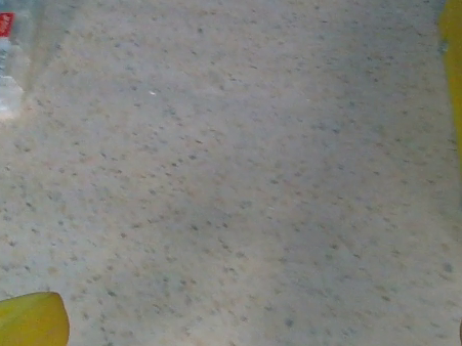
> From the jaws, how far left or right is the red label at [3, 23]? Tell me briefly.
Roughly 182 mm left.
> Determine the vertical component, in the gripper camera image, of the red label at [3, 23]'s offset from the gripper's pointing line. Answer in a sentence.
It's 40 mm up.
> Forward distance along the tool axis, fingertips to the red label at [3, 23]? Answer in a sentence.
It's 221 mm.
